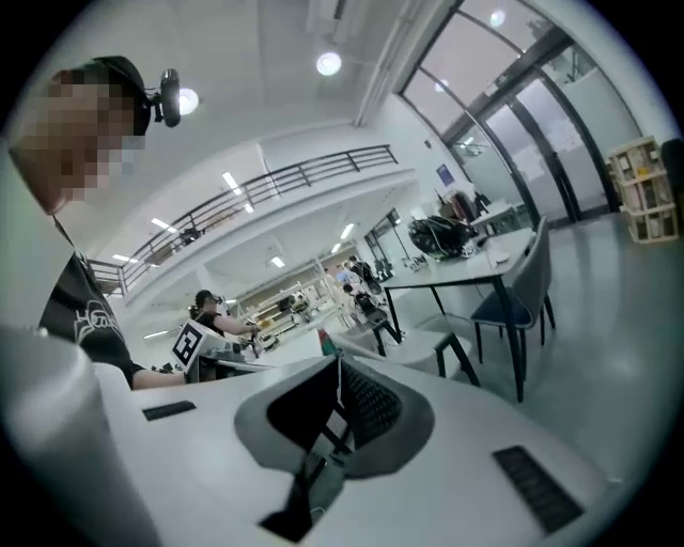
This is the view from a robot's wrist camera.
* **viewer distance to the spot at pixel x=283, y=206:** 2.8 m.
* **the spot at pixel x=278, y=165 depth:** 3.2 m.
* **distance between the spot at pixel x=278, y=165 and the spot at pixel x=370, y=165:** 2.2 m.
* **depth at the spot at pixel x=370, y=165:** 3.5 m.
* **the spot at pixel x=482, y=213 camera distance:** 2.2 m.
